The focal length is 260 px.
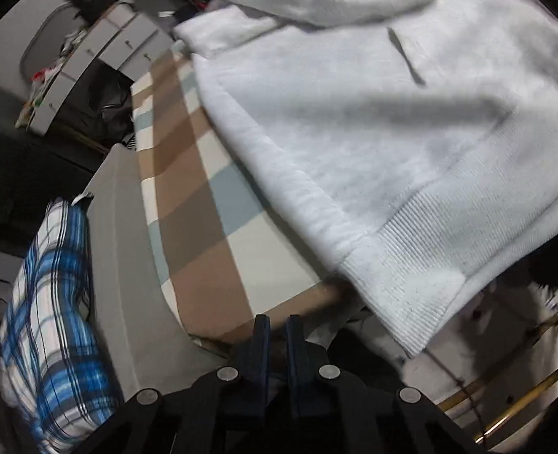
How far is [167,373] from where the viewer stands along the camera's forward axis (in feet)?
0.477

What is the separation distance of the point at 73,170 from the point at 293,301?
1.732 m

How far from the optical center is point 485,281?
0.106 meters

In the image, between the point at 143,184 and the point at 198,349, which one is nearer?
the point at 198,349

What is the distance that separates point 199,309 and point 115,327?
67mm

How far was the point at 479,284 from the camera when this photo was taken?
0.107 meters

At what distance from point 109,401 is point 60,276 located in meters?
0.101

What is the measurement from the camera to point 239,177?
0.636ft

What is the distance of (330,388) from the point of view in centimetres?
6.8

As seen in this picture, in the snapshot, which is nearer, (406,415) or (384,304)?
(406,415)

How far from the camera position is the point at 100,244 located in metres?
0.195

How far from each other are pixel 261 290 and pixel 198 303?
5.4cm

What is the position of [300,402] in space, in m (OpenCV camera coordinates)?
(0.007, 0.052, 0.065)

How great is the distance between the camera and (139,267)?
19.2cm

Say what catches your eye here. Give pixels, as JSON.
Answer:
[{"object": "grey hoodie", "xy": [382, 139]}]

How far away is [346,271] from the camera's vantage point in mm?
125

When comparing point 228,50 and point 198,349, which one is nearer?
point 198,349

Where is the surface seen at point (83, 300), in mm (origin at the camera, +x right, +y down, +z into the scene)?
(-164, 55, 166)
